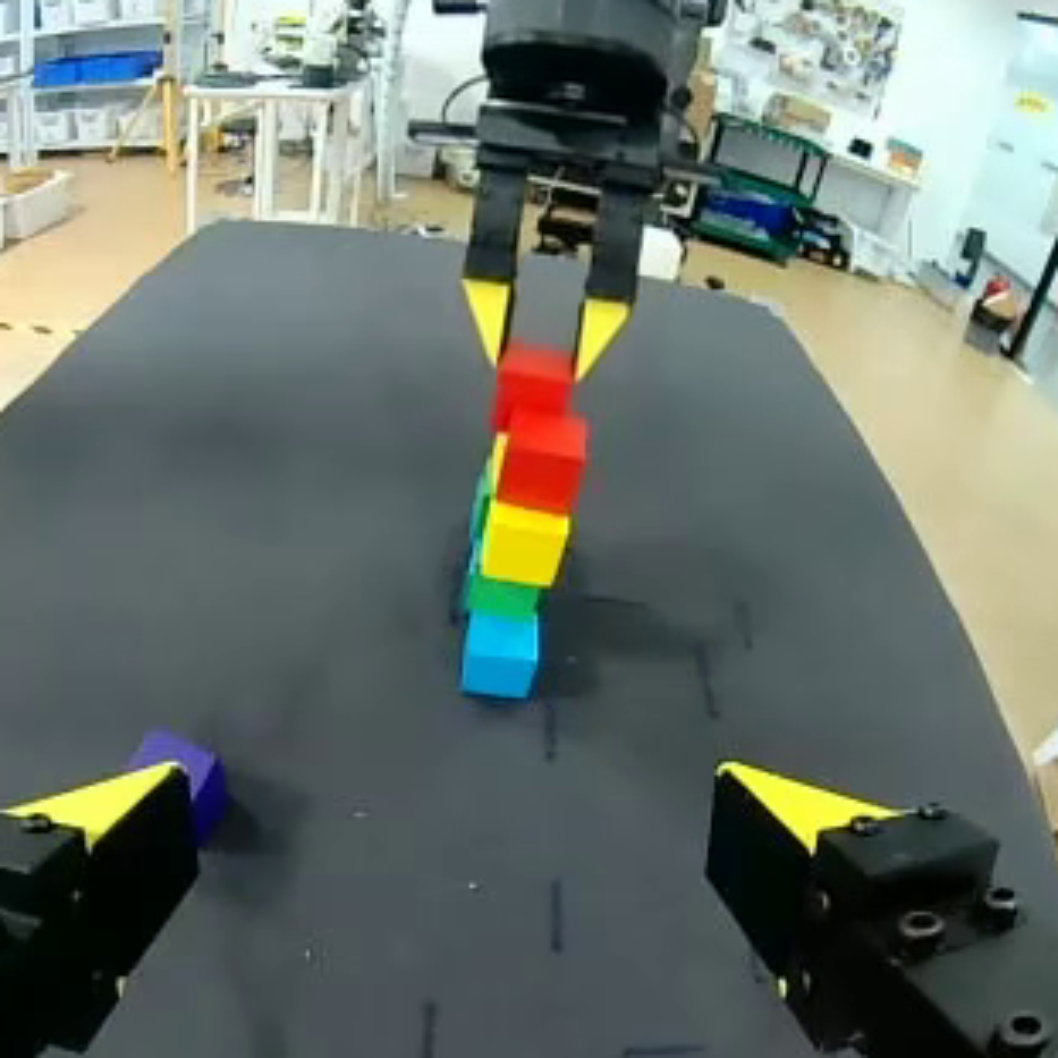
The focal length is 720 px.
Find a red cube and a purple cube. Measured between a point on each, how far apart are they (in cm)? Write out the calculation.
Red cube: pixel (542, 471), depth ≈ 27.7 cm
Purple cube: pixel (209, 767), depth ≈ 24.0 cm
Offset in the image plane ≈ 16.5 cm
Depth offset = 27.7 − 24.0 = 3.7 cm
Straight-line distance = √(offset in the image plane² + depth offset²) = √(16.5² + 3.7²) = 16.9 cm
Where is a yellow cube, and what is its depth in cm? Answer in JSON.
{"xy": [529, 539], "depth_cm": 28.8}
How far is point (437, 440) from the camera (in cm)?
47.4
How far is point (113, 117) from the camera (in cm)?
354.7
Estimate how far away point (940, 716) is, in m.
0.35
